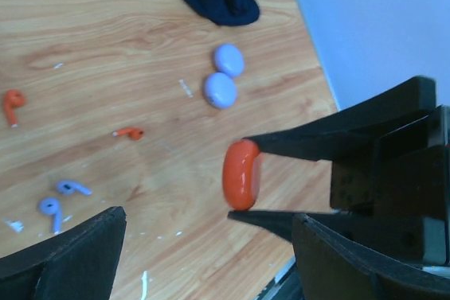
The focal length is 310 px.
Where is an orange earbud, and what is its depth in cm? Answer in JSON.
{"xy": [13, 97], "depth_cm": 26.9}
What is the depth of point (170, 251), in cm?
35.4
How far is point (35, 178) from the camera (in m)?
0.278
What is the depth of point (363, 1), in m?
0.634
